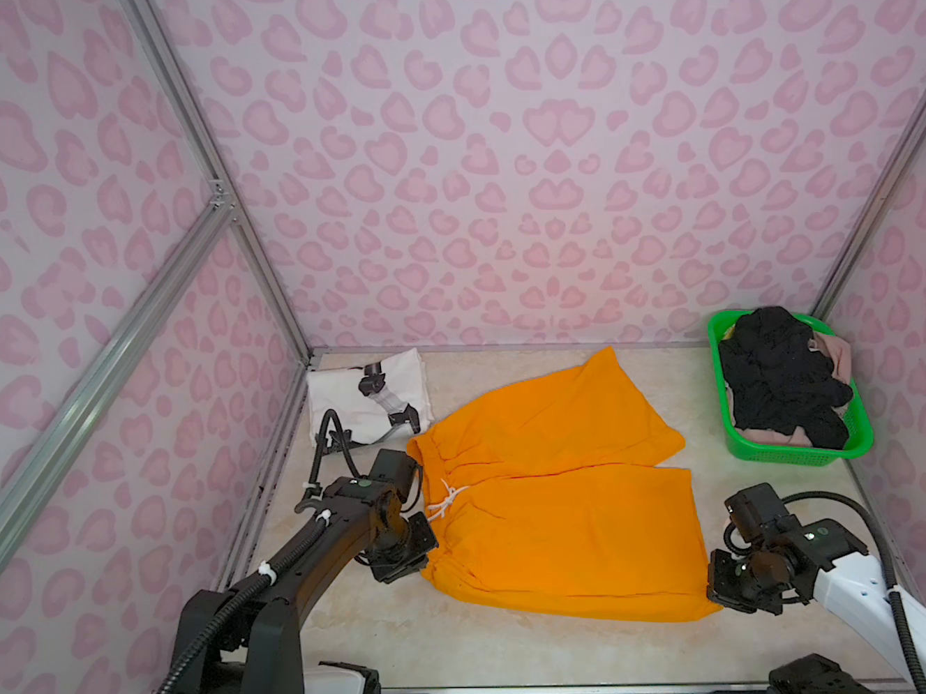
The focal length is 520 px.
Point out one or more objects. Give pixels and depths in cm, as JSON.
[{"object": "black garment in basket", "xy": [779, 383], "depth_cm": 102.0}, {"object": "pink beige garment", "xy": [839, 351], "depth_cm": 105.5}]
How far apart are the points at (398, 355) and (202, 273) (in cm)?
39.6
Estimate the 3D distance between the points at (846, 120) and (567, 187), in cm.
47.7
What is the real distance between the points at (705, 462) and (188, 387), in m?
0.95
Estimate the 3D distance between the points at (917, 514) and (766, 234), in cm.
58.6
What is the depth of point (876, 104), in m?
0.86
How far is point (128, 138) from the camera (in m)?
0.74
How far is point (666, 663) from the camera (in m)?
0.81
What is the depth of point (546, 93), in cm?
85.3
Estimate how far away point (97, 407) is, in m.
0.65
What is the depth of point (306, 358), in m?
1.26
